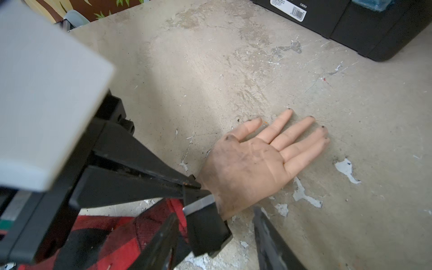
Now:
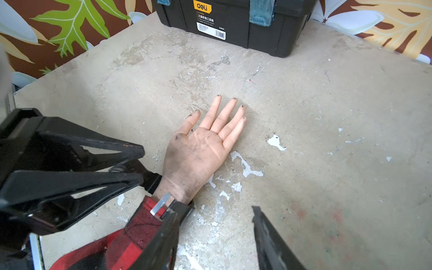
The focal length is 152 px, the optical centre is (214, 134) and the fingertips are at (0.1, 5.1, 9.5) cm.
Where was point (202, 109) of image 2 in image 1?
[255, 99]
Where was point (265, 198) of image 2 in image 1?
[318, 238]
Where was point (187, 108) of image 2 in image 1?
[237, 93]
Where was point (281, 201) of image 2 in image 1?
[340, 250]
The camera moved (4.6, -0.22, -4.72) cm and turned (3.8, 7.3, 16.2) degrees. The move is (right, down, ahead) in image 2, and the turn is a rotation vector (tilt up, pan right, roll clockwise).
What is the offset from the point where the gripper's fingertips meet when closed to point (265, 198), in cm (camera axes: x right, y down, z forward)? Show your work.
In image 1: (318, 238)
Lens distortion: small
With the camera's turn undone = (318, 238) rotated by (-3.8, -7.3, -16.2) degrees = (320, 214)
Shift in x = 320 - 265 = 55 px
Pixels from centre = 320 - 214 = 106 px
Depth = (focal length * move right - pixels from centre * move ahead) / shift = (152 * 4.6 - 106 * (-4.72)) / 55 = (699.2 - (-500.32)) / 55 = 1199.52 / 55 = 21.8 cm
Right of the camera ≈ 7.3 cm
Down from the camera ≈ 8.6 cm
Offset = (right, down, depth) - fingertips = (7.3, 8.6, 21.8) - (0.1, 5.1, 9.5) = (7.2, 3.5, 12.3) cm
Is that point where the fingertips would close? no
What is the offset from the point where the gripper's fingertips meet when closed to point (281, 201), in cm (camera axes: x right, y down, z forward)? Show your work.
In image 1: (340, 250)
Lens distortion: small
With the camera's turn undone = (340, 250) rotated by (-3.8, -7.3, -16.2) degrees = (341, 218)
Shift in x = 341 - 281 = 60 px
Pixels from centre = 341 - 214 = 127 px
Depth = (focal length * move right - pixels from centre * move ahead) / shift = (152 * 4.6 - 127 * (-4.72)) / 60 = (699.2 - (-599.44)) / 60 = 1298.64 / 60 = 21.6 cm
Right of the camera ≈ 9.5 cm
Down from the camera ≈ 8.9 cm
Offset = (right, down, depth) - fingertips = (9.5, 8.9, 21.6) - (0.1, 5.1, 9.5) = (9.4, 3.8, 12.1) cm
Is that point where the fingertips would close? no
